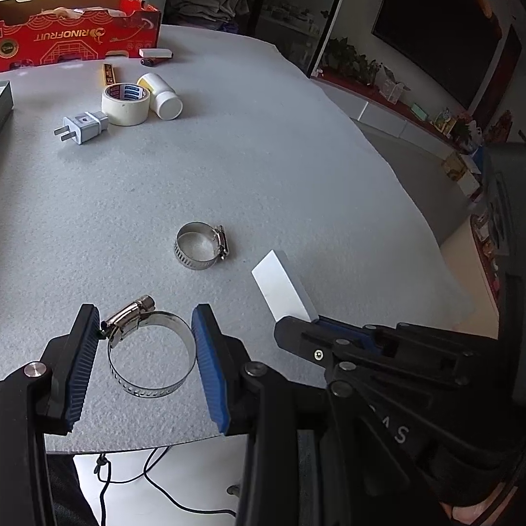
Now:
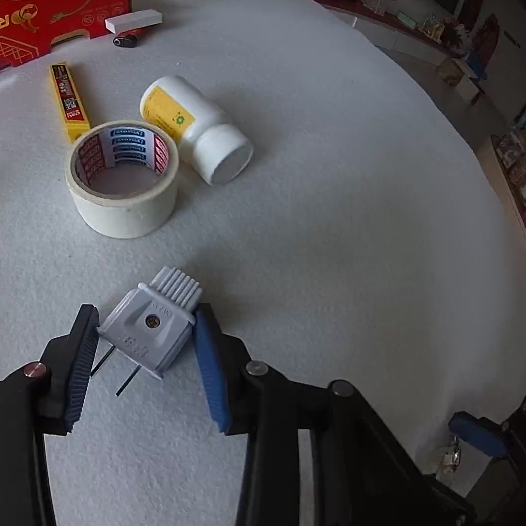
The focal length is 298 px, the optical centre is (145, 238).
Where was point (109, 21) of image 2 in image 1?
[141, 49]
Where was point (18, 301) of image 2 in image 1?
[62, 134]
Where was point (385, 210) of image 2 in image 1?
[266, 152]
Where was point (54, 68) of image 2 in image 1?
[105, 65]
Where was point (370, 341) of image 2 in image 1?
[234, 190]
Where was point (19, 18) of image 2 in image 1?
[94, 33]
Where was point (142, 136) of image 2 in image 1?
[138, 90]
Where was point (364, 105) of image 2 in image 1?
[283, 116]
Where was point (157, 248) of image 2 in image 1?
[131, 130]
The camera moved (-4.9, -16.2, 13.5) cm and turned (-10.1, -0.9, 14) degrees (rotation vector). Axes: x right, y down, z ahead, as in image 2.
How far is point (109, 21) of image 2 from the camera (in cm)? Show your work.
In image 1: (141, 49)
Lens distortion: too large to triangulate
Depth ~ 22.0 cm
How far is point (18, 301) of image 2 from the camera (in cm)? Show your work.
In image 1: (62, 134)
Lens distortion: too large to triangulate
Depth ~ 13.2 cm
